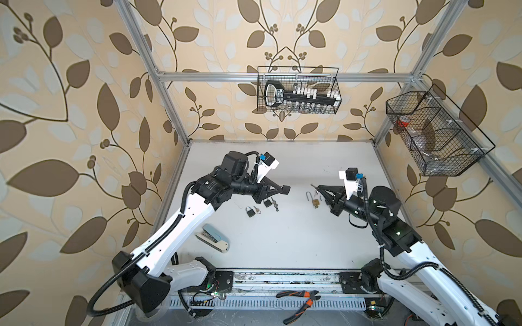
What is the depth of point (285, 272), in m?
0.783
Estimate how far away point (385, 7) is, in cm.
74.8
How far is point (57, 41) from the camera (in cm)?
52.7
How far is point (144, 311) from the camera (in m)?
0.404
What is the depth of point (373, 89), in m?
0.997
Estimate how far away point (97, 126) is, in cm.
65.1
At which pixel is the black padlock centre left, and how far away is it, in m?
(251, 212), 0.935 m
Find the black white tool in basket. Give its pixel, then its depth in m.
(274, 93), 0.858 m
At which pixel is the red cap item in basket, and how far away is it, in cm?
(403, 121), 89.3 cm
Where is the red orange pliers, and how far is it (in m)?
(312, 294), 0.722 m
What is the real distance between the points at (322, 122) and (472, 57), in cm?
62.7
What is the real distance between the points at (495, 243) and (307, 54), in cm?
93.0
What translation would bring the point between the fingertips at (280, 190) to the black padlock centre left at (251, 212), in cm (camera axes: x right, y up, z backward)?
-12.4, -14.3, -26.4
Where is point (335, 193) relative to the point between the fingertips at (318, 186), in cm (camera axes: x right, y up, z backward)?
3.9, -1.5, 5.4
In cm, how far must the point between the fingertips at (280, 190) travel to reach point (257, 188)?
10.4
